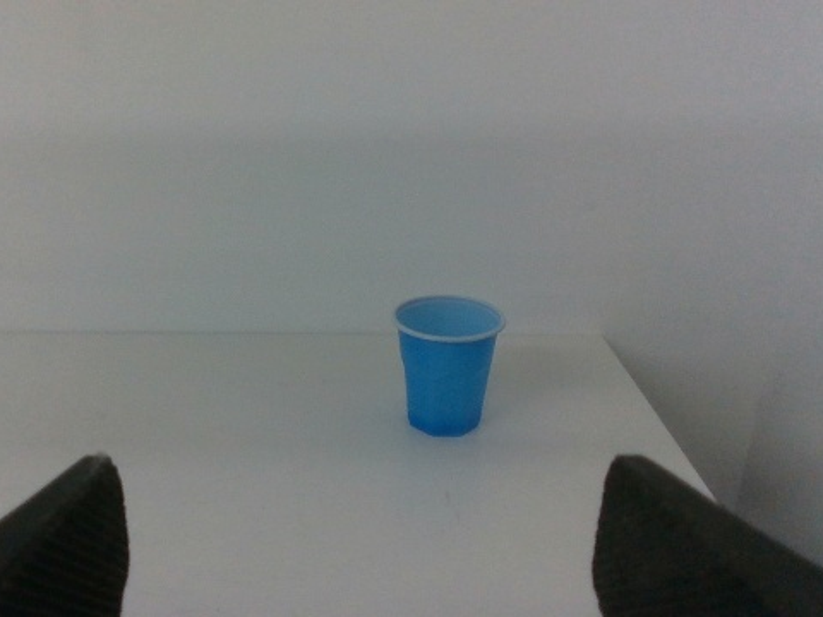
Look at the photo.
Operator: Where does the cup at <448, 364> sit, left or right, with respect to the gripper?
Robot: Right.
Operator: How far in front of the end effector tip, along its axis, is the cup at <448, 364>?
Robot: ~33.4 cm.
